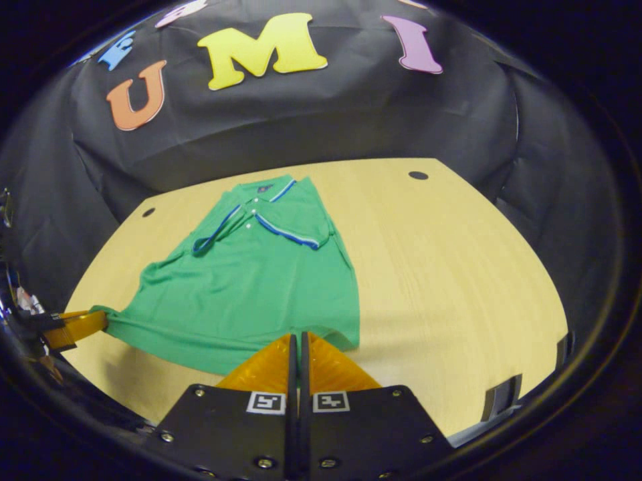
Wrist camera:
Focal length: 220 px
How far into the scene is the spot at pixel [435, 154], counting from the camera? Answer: 60.5 cm
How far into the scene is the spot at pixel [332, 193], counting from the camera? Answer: 45.5 cm
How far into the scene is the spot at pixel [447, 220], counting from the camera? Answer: 35.0 cm
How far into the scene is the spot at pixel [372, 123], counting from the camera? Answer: 54.0 cm
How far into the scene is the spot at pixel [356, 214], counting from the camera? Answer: 38.6 cm
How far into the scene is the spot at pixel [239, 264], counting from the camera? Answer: 31.1 cm
